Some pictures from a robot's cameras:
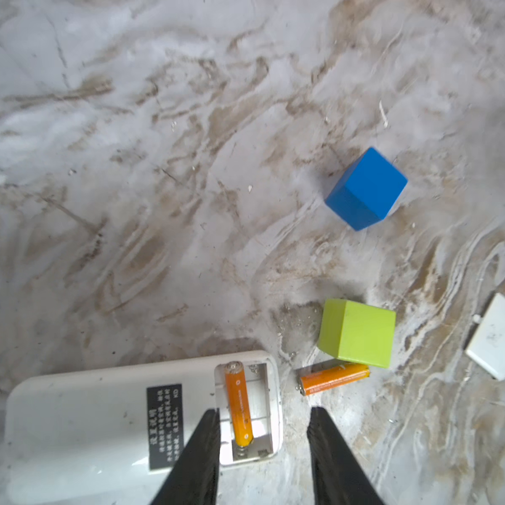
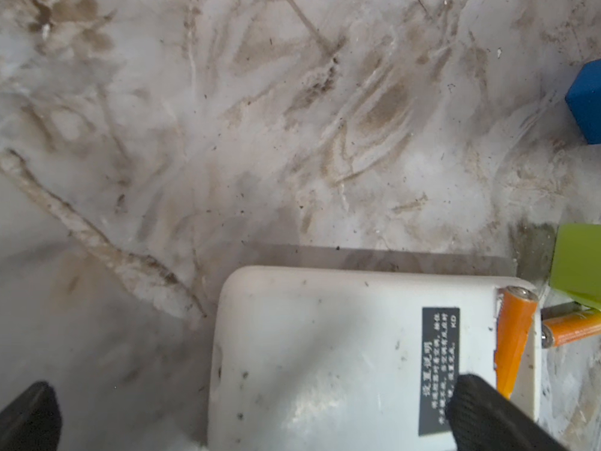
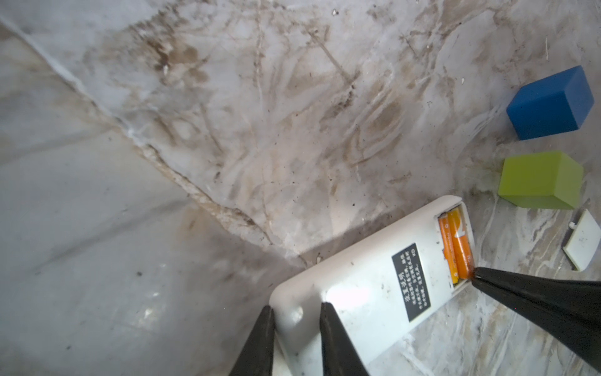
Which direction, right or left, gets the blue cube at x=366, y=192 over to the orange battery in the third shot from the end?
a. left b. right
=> a
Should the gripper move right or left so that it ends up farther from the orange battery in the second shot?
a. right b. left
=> b
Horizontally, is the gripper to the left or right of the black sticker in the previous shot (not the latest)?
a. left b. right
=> a
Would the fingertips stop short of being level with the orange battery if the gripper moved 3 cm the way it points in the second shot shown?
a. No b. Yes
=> b
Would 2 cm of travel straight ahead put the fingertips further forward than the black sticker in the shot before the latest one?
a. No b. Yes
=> a
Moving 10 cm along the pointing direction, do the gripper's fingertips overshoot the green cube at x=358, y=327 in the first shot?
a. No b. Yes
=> b
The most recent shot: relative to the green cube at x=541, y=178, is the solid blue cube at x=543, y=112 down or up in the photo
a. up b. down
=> a
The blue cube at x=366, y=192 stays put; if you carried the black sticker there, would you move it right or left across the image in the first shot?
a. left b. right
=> b
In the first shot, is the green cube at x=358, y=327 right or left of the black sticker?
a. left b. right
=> b
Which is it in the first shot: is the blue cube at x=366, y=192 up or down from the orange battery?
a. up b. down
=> a
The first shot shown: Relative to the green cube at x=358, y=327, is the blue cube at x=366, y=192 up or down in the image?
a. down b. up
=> b
